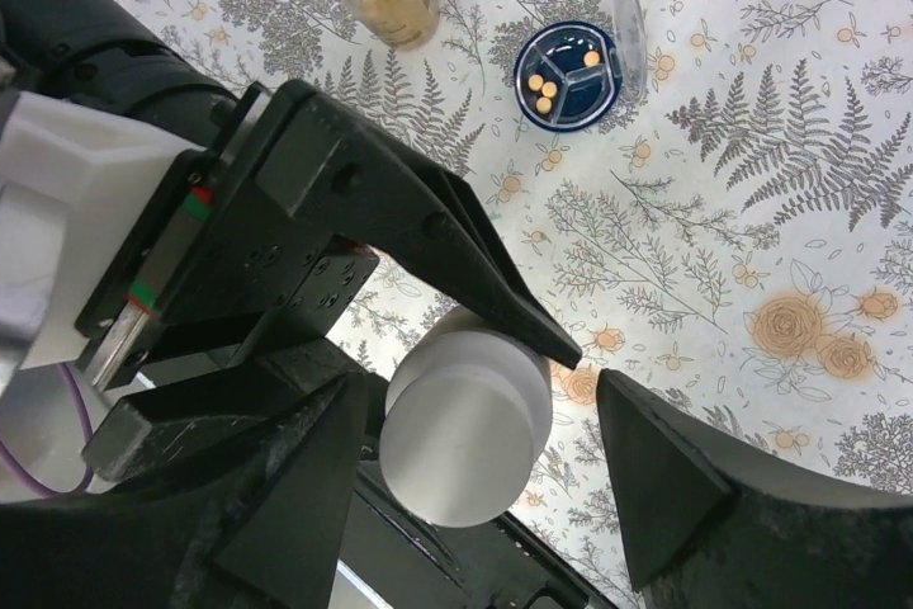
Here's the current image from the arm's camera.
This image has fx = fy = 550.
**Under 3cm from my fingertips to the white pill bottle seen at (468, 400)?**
yes

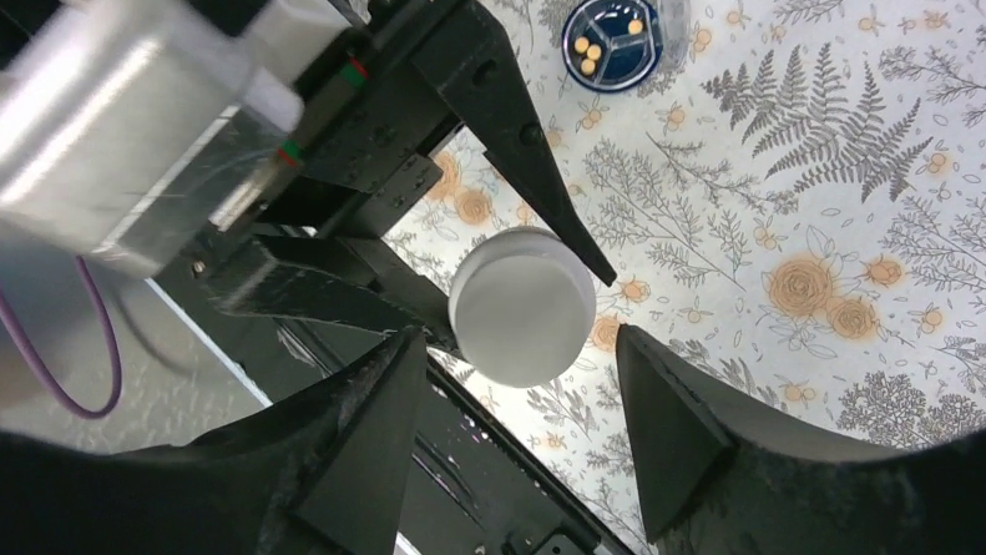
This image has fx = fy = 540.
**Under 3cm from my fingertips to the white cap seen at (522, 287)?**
yes

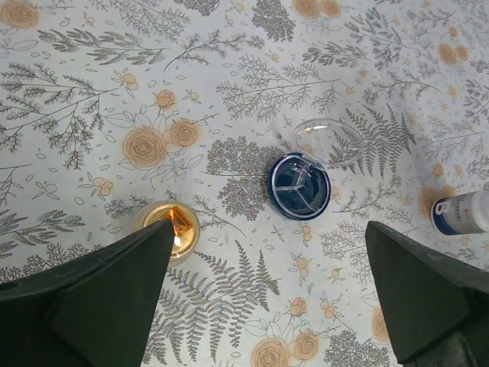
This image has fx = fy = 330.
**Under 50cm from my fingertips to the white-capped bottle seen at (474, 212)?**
yes

